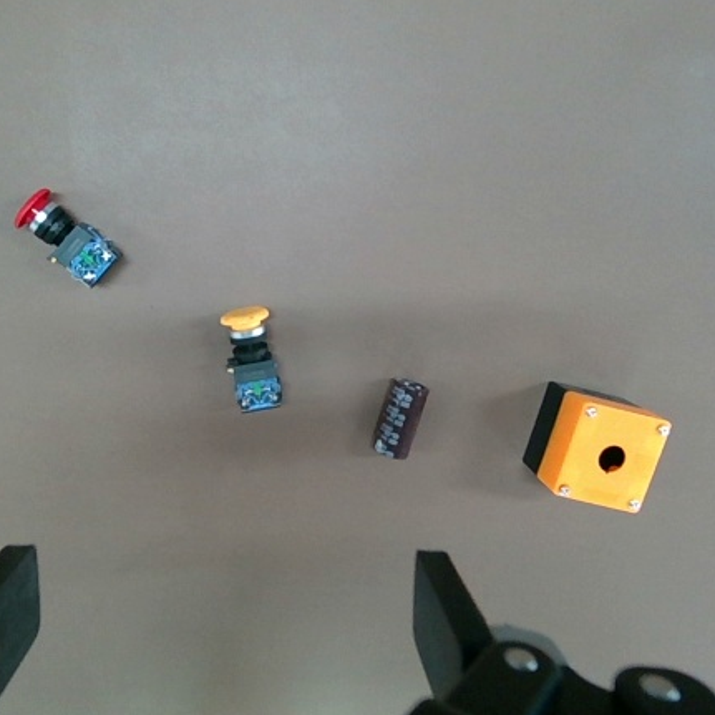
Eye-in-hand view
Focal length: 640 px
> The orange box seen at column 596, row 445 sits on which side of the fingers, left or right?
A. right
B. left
A. right
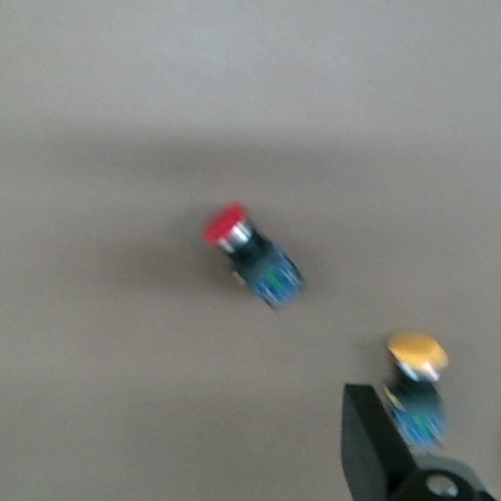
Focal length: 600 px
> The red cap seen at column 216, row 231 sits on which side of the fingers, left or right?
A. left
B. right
B. right
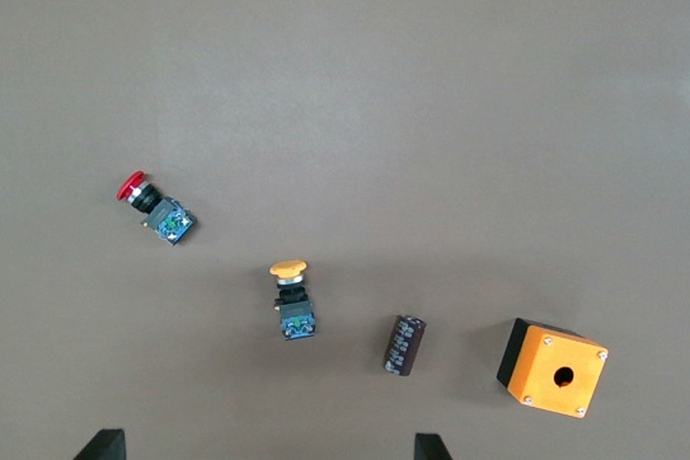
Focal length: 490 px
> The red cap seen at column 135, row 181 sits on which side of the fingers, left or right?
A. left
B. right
A. left
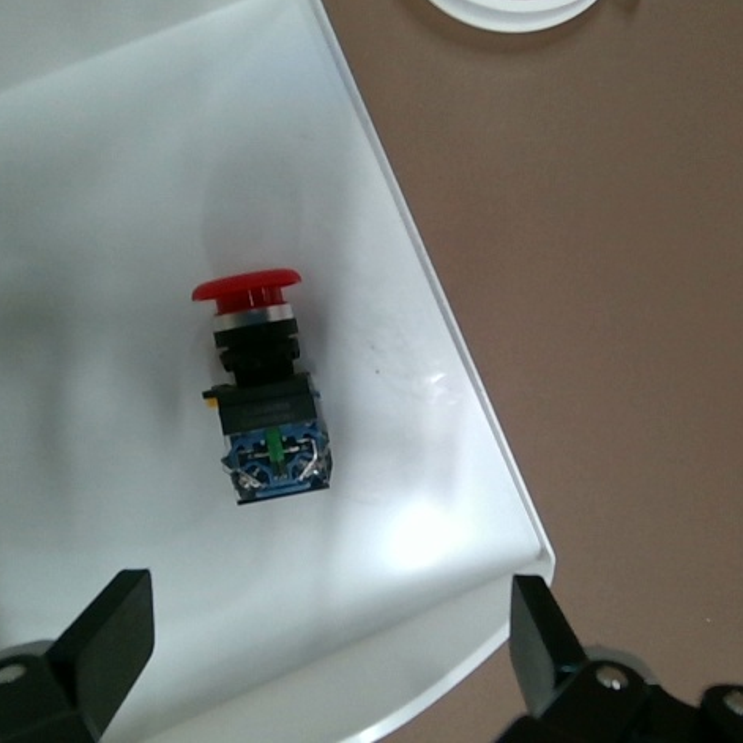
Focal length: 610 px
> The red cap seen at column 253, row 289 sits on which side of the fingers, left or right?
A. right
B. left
B. left
